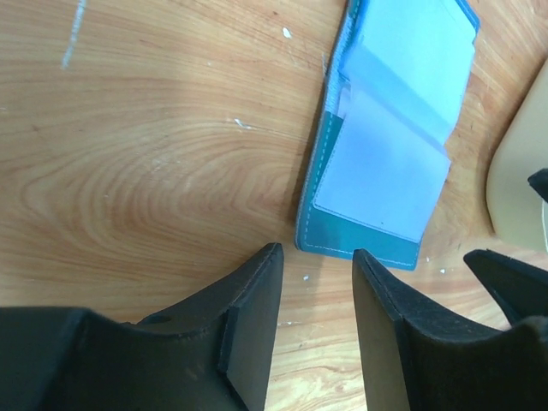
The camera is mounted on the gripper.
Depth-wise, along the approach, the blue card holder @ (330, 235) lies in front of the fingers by 0.015 m.
